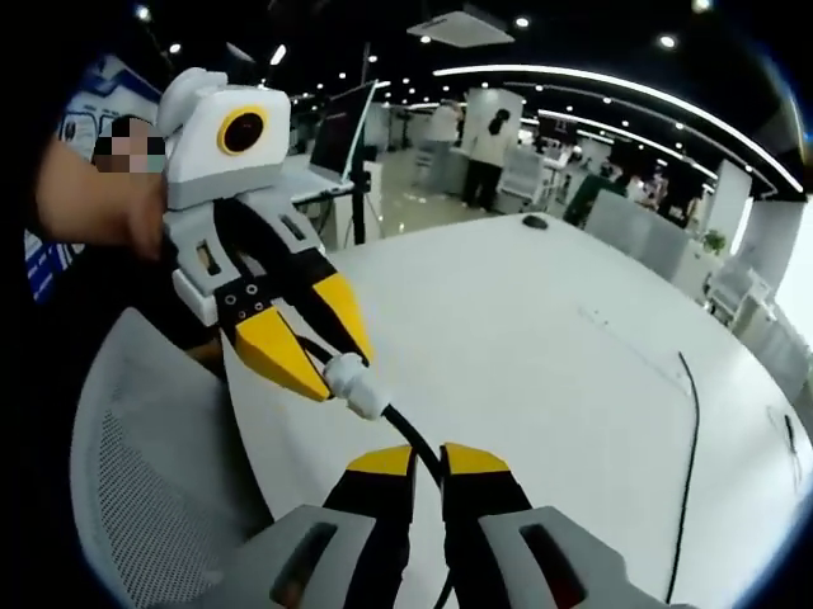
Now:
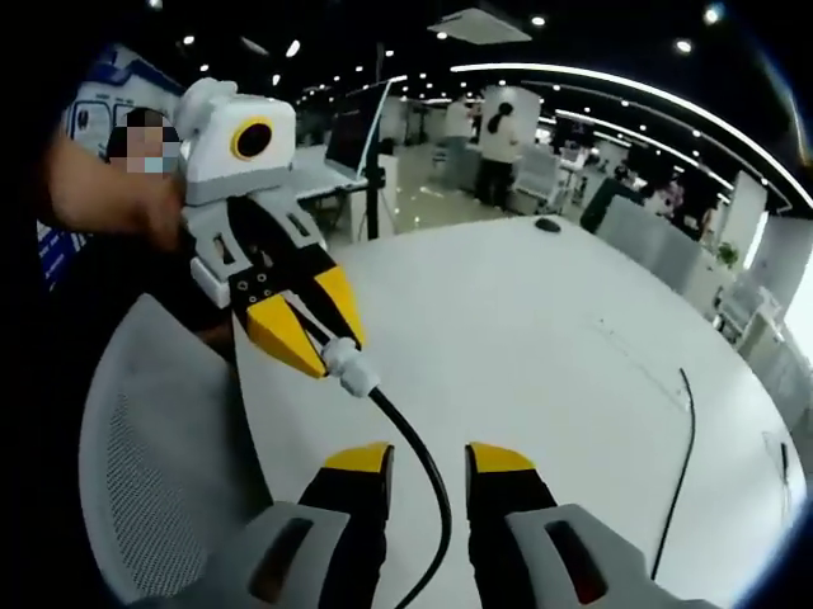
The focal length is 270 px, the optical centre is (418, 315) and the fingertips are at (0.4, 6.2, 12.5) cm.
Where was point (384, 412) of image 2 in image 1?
[395, 426]
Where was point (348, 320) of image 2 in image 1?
[352, 332]
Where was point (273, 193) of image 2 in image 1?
[265, 194]
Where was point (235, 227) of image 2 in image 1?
[222, 233]
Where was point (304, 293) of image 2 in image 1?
[301, 305]
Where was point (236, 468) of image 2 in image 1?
[233, 487]
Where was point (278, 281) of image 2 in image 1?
[271, 292]
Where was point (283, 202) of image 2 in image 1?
[276, 203]
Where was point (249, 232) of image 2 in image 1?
[238, 238]
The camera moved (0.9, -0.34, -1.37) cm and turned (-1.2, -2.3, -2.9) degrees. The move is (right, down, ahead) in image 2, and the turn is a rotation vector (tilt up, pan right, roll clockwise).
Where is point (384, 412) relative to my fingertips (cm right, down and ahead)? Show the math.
Same point in image 1: (395, 426)
Lens distortion: small
Without the rotation = (395, 426) rotated by (1.2, 2.3, 2.9) degrees = (401, 418)
Parallax in x = 401 - 384 = 17 px
Pixels from centre = 401 - 418 = -17 px
Depth = (focal length * move right - pixels from centre * move ahead) / parallax = (270 * 0.9 - (-17) * (-1.37)) / 17 = (243 - 23.29) / 17 = 219.71 / 17 = 12.9 cm
Right of the camera ~ -1.7 cm
Down from the camera ~ 4.9 cm
Offset = (right, down, depth) - fingertips = (-1.7, 4.9, 12.9) - (0.4, 6.2, 12.5) = (-2.1, -1.3, 0.4) cm
Would closing now pinch that exact spot? maybe
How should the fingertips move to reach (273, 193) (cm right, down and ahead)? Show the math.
Same point in image 1: (265, 194)
Lens distortion: too large to triangulate
Depth by eye ~ 14.8 cm
Right of the camera ~ -9.7 cm
Down from the camera ~ -8.2 cm
Offset = (right, down, depth) - fingertips = (-9.7, -8.2, 14.8) - (0.4, 6.2, 12.5) = (-10.1, -14.4, 2.3) cm
Would closing now pinch that exact spot? no
